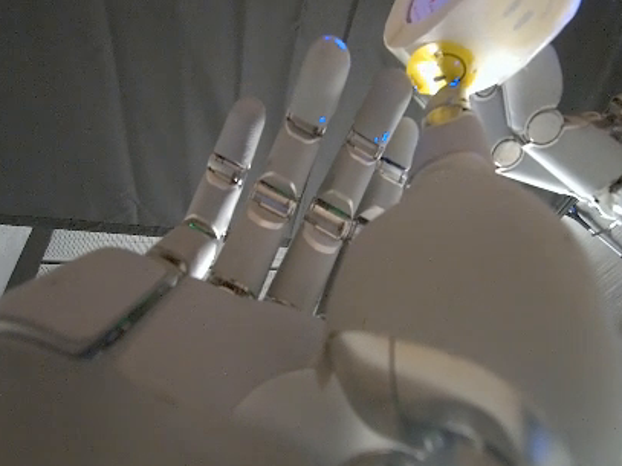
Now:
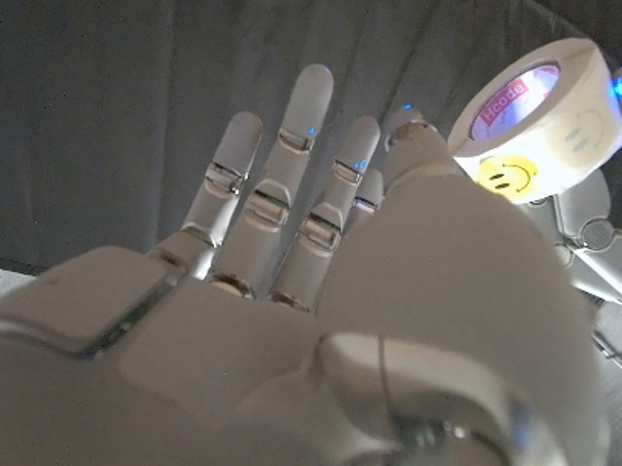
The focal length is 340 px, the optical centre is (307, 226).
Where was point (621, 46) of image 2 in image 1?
out of view
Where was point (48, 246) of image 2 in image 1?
[23, 195]
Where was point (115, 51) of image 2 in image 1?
out of view
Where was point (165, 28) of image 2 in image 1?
out of view
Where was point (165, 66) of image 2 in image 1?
out of view
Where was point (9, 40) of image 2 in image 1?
out of view
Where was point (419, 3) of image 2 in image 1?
out of view
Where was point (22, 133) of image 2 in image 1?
out of view
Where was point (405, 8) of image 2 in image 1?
out of view
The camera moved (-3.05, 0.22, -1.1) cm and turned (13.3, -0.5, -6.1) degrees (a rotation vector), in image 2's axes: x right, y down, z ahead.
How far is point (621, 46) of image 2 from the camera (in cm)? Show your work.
Match in image 1: out of view, so can't triangulate
Depth by eye ≈ 60.6 cm
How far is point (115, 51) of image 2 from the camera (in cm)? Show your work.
Match in image 1: out of view, so can't triangulate
Depth by eye ≈ 54.7 cm
